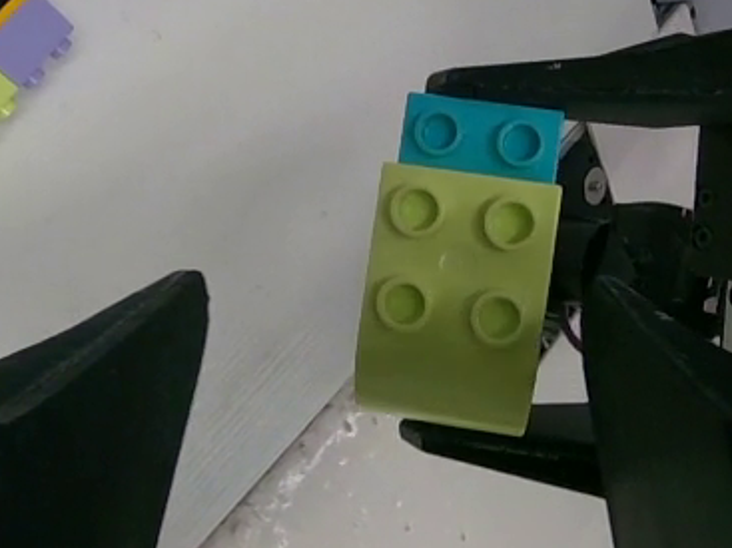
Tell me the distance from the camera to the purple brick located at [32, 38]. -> The camera is 285 mm from the purple brick located at [32, 38].
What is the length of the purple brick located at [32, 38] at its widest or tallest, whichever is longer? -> Approximately 29 mm.
